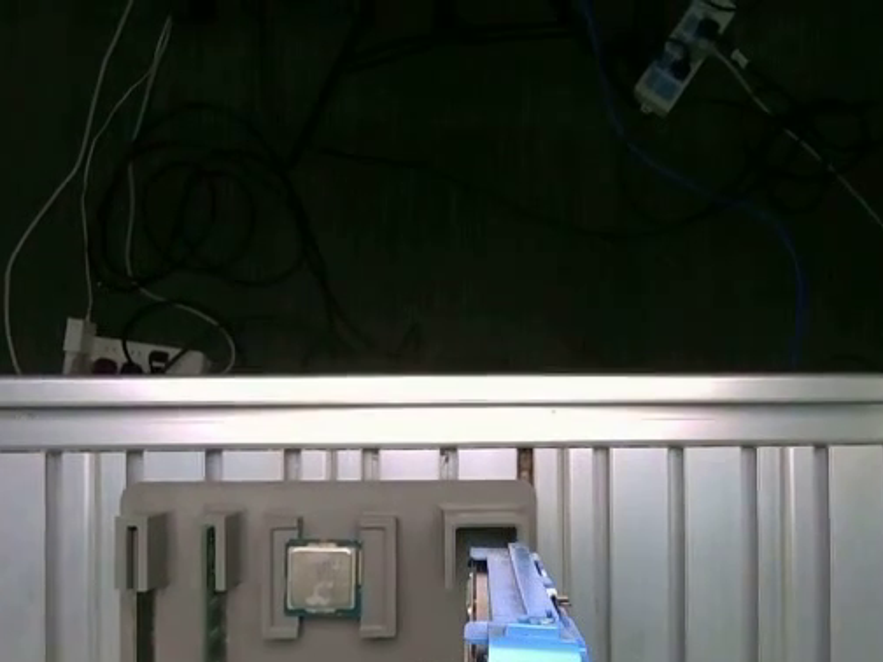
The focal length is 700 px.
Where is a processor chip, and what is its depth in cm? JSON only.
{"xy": [321, 568], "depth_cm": 33.4}
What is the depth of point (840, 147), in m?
1.217
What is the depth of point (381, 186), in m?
1.179
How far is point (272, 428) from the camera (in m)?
0.355
